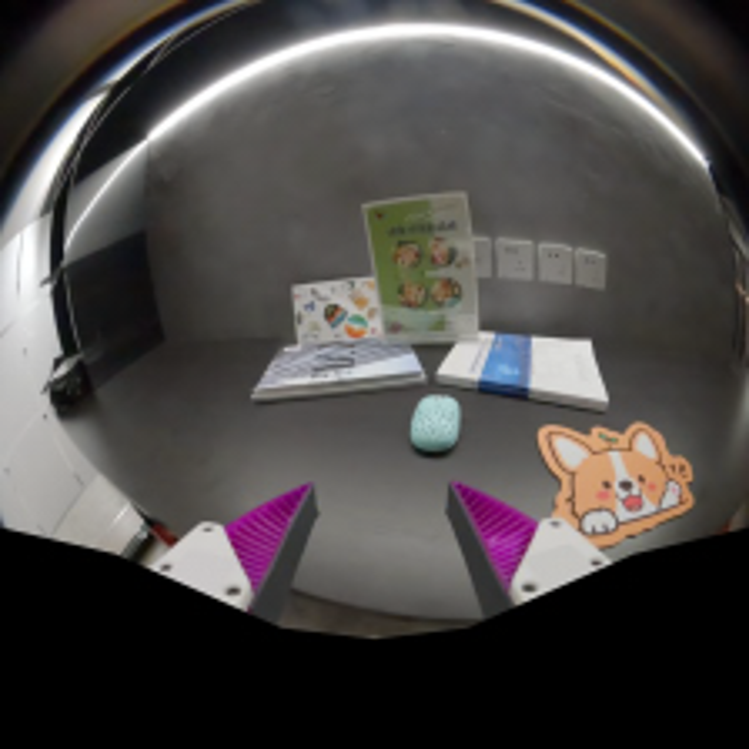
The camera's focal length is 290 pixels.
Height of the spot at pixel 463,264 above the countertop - 18 centimetres
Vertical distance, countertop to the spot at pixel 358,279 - 15 centimetres
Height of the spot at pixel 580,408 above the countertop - 0 centimetres
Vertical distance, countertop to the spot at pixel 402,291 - 13 centimetres
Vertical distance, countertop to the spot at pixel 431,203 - 31 centimetres
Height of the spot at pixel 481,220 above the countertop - 28 centimetres
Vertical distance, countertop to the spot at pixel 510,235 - 25 centimetres
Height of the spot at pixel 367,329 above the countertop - 3 centimetres
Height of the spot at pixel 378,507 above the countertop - 0 centimetres
